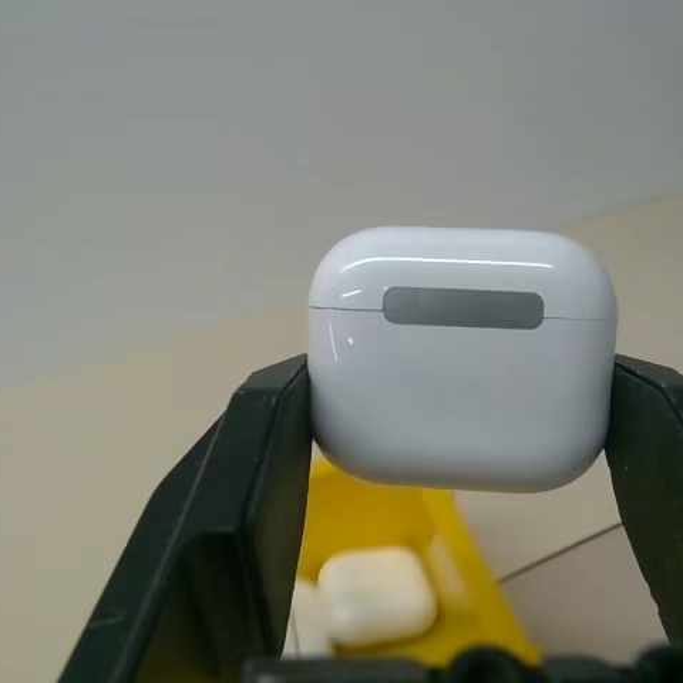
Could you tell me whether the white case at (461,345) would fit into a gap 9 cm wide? Yes
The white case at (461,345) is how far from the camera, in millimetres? The camera is 87 mm from the white case at (461,345).
